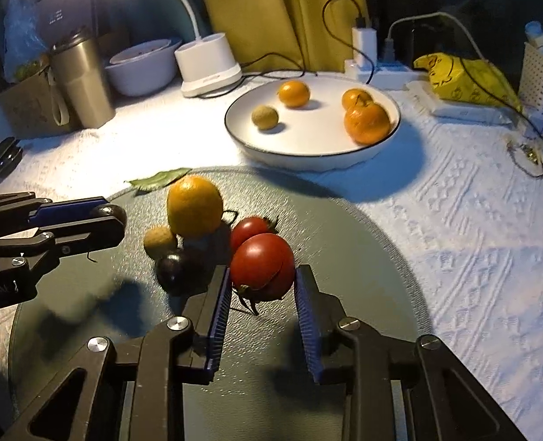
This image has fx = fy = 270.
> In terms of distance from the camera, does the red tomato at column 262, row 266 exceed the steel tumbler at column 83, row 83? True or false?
False
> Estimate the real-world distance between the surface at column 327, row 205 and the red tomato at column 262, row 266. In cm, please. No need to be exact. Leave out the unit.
10
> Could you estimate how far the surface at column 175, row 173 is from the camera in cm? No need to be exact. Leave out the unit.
25
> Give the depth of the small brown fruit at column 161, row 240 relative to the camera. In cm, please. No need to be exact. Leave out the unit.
17
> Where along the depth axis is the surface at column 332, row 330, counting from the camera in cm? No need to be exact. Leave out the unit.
8
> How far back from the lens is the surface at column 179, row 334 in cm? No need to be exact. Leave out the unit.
7
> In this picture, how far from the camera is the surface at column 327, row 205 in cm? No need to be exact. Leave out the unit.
20
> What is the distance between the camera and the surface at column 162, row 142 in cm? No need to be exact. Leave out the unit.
30
